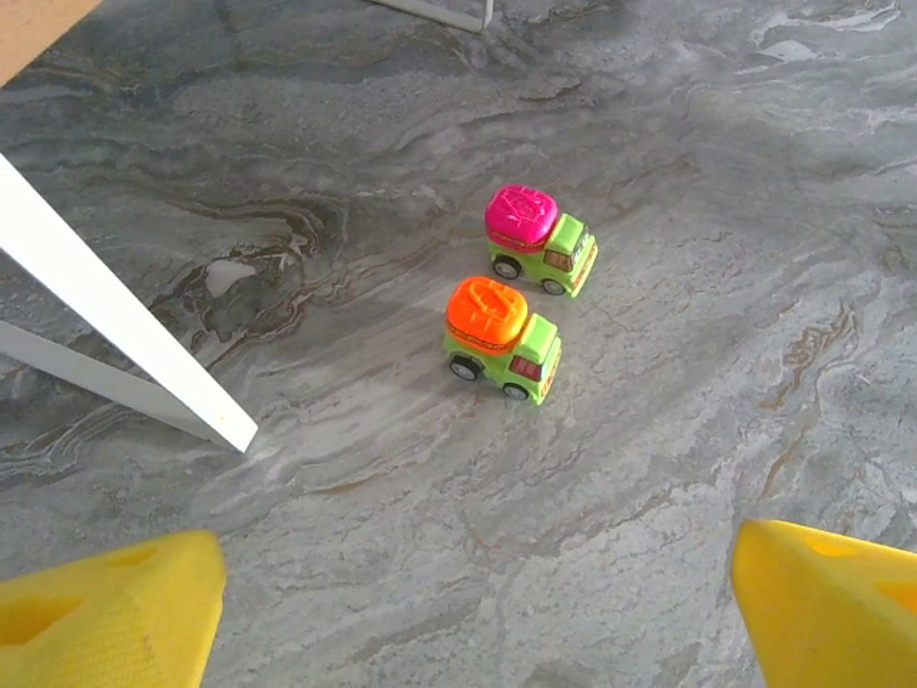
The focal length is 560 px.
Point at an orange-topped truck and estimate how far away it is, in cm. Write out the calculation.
Location: (502, 343)
Edges: (446, 317), (559, 361)
Size in the image = √((559 - 446)² + (361 - 317)²) = 121 px
Actual size ≈ 5.0 cm
Distance = focal length × actual size / size in the image = 560 × 5.0 / 121 = 23.1 cm
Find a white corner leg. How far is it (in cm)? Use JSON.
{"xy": [36, 237], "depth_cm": 10.4}
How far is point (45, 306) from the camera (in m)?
0.242
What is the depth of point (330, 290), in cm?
25.4
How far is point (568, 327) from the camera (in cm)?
25.2
